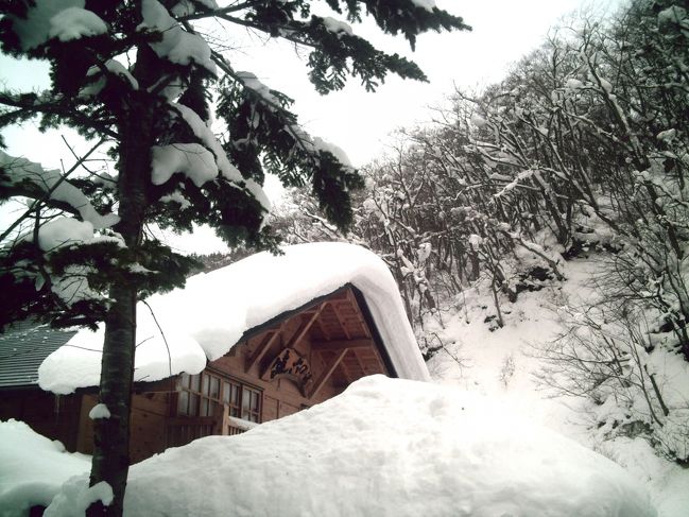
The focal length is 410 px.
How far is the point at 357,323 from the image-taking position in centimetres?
942

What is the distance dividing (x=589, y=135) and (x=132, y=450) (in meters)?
22.7

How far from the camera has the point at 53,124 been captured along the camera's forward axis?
3.85 m

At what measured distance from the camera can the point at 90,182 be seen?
4125mm

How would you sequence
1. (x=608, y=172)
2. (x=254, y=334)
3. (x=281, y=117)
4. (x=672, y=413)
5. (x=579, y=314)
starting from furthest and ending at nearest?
(x=608, y=172) > (x=579, y=314) > (x=672, y=413) > (x=254, y=334) > (x=281, y=117)

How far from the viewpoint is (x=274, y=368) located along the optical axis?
8.94 meters

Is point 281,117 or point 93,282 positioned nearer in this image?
point 93,282

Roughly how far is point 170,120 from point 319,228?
59.0ft

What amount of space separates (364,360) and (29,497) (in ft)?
23.9

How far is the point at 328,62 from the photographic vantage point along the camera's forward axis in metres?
4.64

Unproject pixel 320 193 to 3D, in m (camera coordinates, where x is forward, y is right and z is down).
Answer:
(4.82, -0.29, -0.76)

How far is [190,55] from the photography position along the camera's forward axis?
3.51m

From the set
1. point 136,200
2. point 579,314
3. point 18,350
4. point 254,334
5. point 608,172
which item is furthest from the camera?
point 608,172

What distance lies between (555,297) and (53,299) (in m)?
18.4

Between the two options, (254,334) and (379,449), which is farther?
(254,334)

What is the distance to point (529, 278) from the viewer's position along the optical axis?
62.9 ft

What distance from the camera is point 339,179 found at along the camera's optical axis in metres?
4.66

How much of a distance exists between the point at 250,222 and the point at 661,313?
1269cm

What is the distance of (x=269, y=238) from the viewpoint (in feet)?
14.6

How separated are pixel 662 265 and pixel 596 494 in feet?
38.3

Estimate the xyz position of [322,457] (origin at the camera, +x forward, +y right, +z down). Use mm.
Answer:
(3889, -210, 1875)

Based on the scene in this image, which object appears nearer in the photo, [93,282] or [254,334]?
[93,282]

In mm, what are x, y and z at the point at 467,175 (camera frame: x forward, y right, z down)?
(20913, 6258, -4207)
